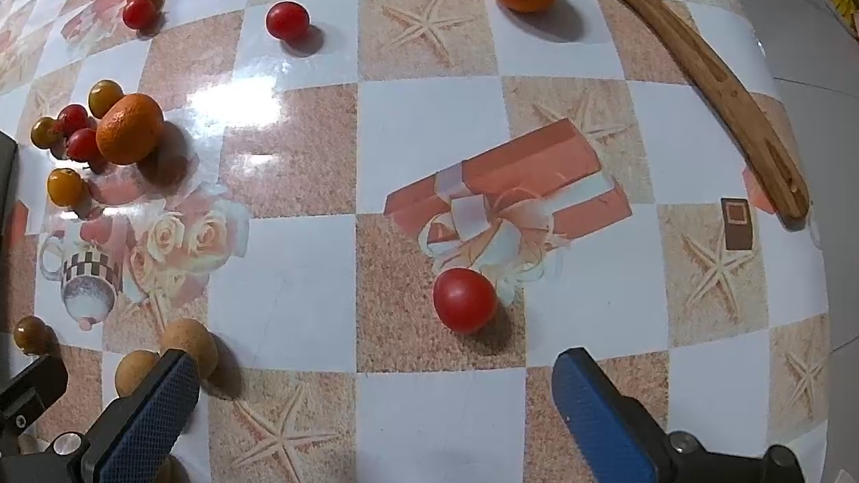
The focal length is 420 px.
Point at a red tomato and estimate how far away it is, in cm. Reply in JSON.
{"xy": [465, 300], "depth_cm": 14.0}
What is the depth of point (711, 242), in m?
0.146
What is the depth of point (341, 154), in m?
0.179
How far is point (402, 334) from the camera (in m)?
0.159
